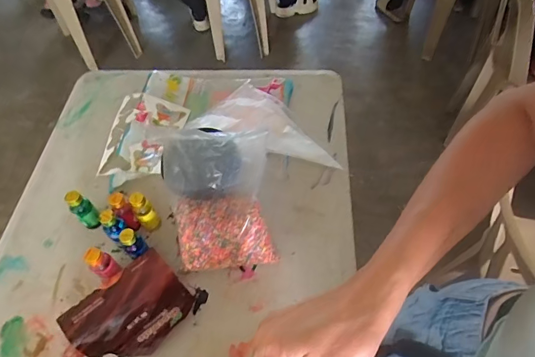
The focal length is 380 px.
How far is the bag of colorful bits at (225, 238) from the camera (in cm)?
58.9
